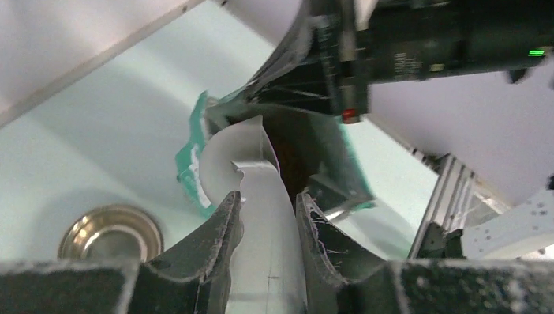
Point x=398, y=73 has a depth from the camera of 0.217 meters.
Point x=377, y=50 has a depth from the camera of 0.208 meters.
Point x=140, y=165 has a depth from the camera of 0.584 meters.
Point x=426, y=253 has a depth from the camera of 0.679 meters.
Point x=290, y=310 has a depth from the camera of 0.100 meters.
Point x=24, y=124 has a depth from the camera of 0.551 meters.
From point x=428, y=238 to point x=290, y=310 it is 0.692 meters.
The estimated depth of point x=428, y=238 from the camera is 0.705 meters.
